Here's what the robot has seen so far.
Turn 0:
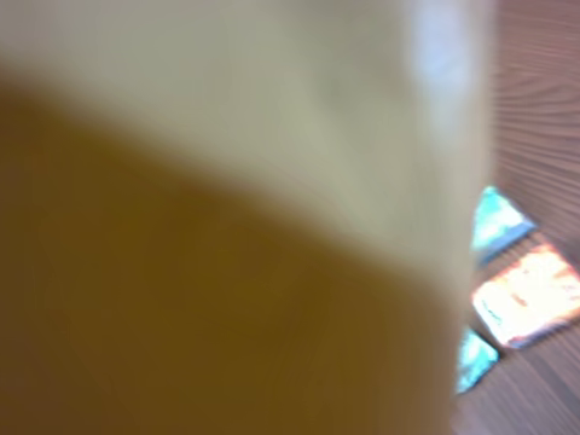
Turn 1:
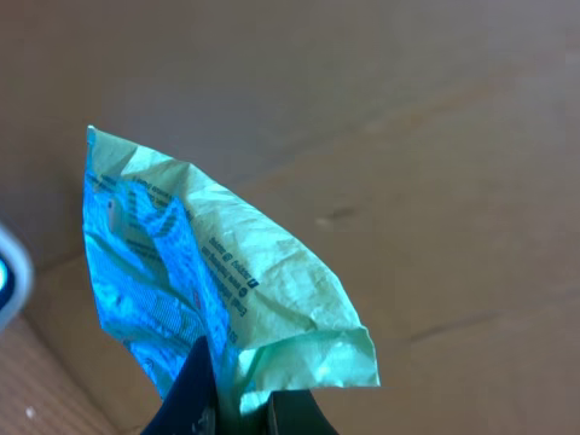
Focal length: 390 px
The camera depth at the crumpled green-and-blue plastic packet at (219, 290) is 0.079 m.
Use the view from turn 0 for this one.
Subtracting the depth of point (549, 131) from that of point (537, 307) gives -0.075 m.
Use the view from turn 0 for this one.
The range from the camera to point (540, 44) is 0.426 m.
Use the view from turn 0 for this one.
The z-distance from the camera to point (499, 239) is 0.358 m.
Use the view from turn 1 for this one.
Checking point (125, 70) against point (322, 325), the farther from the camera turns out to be point (125, 70).
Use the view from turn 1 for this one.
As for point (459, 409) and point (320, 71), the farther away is point (459, 409).
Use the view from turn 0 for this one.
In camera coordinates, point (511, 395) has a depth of 0.326 m.
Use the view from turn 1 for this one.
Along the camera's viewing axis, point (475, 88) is 0.204 m out.
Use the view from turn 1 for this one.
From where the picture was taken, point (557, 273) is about 0.237 m away.
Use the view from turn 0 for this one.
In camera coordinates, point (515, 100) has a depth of 0.424 m.
